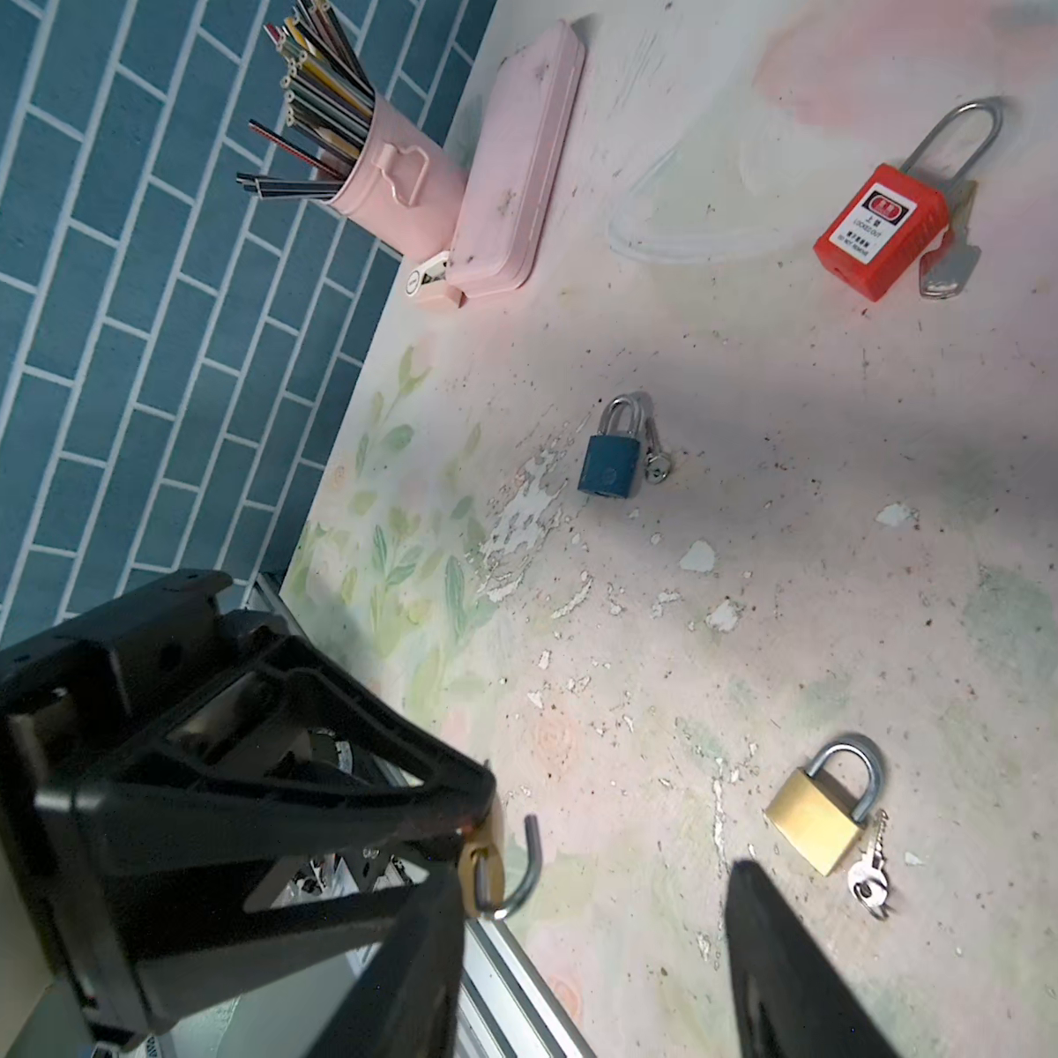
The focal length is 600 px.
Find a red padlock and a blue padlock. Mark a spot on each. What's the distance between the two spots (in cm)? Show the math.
Red padlock: pixel (890, 222), depth ≈ 28.0 cm
Blue padlock: pixel (614, 457), depth ≈ 37.3 cm
Difference across the image ≈ 15.4 cm
Depth difference = 37.3 - 28.0 = 9.3 cm
Total distance = √(difference across the image² + depth difference²) = √(15.4² + 9.3²) = 18.0 cm
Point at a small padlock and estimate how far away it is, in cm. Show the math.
Pixel: (808, 817)
Edges: (793, 845), (875, 745)
Size in pixels = √((875 - 793)² + (845 - 745)²) = 129 px
Actual size ≈ 5.5 cm
Depth = focal length · actual size / size in pixels = 600 · 5.5 / 129 = 25.6 cm
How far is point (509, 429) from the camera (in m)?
0.467
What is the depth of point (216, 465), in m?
0.654
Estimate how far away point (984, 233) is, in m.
0.272
